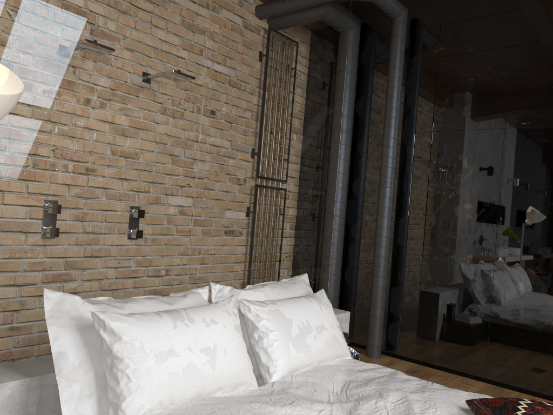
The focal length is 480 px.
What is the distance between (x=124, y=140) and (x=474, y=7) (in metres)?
3.25

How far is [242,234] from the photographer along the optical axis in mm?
2931

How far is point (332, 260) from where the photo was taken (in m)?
4.46

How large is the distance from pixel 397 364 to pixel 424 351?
11.0 inches

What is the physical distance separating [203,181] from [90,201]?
676 millimetres

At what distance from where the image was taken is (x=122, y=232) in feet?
7.52

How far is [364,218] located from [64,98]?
3101 millimetres

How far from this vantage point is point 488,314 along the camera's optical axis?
3.79m

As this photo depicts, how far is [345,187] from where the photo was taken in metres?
4.50

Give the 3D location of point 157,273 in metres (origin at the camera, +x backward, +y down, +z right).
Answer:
(-2.46, 0.34, -0.61)

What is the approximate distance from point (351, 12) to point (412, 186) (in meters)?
1.72

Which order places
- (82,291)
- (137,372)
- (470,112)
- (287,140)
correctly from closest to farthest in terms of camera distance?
1. (137,372)
2. (82,291)
3. (287,140)
4. (470,112)

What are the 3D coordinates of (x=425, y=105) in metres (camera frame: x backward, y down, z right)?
(-4.23, -0.90, 1.32)

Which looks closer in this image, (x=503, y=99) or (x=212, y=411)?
(x=212, y=411)

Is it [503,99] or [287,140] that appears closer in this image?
[287,140]

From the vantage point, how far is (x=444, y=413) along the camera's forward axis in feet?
6.46

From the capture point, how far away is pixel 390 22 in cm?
450

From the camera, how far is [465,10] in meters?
4.06

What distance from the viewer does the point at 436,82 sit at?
13.7ft

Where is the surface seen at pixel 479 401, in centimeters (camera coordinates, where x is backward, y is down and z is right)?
(-198, 80, 84)

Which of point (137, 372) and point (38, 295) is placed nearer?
point (137, 372)

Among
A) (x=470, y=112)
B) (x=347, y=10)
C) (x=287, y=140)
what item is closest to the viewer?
(x=287, y=140)

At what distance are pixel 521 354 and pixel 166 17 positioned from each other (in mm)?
3400
